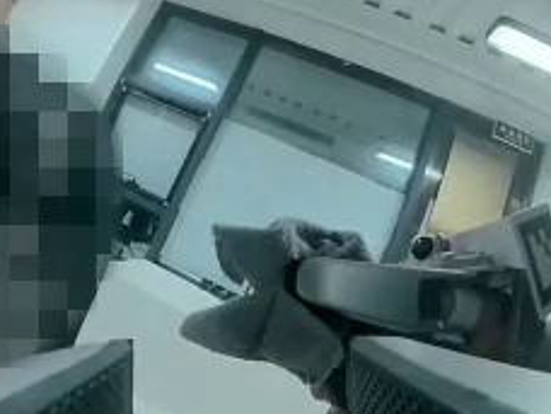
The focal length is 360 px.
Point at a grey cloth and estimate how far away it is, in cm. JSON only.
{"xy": [269, 328], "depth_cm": 16.6}
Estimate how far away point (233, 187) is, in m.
2.916
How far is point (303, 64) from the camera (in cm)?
311.7
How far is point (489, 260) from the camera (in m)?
0.192
